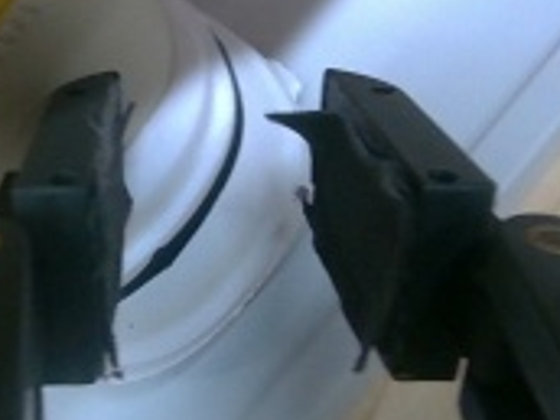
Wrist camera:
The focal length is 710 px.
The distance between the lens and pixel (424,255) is eighty-four millimetres.
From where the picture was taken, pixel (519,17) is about one hundred fifty millimetres away.
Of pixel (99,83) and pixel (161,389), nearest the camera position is pixel (99,83).
